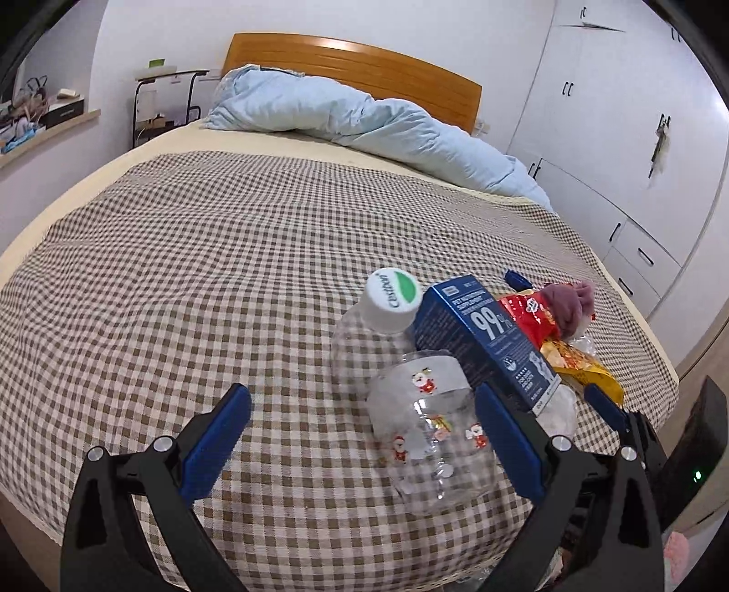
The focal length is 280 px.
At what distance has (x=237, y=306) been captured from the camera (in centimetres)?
23.7

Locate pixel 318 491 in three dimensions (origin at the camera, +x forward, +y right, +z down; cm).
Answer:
(14.6, -2.7, 11.4)

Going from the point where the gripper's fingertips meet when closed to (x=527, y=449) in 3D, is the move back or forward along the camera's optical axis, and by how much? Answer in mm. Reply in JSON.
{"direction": "back", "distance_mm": 65}

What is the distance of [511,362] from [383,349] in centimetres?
10.1

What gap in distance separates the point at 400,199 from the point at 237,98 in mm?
899

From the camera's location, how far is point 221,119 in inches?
33.49

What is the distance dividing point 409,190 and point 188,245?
0.535 m

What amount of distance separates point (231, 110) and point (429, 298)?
1.156 metres

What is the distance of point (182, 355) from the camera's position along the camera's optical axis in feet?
0.610

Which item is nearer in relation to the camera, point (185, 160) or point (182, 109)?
point (185, 160)

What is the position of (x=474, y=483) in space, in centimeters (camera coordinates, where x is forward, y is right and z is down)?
(12.3, 6.1, 9.6)

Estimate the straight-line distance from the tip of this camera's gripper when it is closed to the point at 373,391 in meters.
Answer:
0.042

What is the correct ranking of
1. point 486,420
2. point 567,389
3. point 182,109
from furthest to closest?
point 182,109 → point 567,389 → point 486,420

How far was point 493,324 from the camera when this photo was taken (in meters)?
0.205

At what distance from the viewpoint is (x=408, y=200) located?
588 mm

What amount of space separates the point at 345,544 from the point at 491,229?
67.6 cm

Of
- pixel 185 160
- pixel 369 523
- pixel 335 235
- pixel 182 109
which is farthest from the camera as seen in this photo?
pixel 182 109

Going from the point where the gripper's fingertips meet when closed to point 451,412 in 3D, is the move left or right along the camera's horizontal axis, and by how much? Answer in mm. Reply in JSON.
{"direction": "right", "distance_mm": 49}

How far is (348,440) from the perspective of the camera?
0.177m

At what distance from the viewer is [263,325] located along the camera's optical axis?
9.06 inches

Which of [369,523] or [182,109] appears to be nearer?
[369,523]

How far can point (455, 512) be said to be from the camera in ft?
0.496

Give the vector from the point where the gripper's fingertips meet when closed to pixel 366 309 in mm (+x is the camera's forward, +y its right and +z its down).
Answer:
(19, 2, -34)

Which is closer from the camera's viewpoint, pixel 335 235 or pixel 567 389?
pixel 567 389

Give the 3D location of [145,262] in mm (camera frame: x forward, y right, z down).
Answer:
(251, -252, -54)

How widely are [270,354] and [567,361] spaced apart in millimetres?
303

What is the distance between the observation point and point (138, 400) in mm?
146
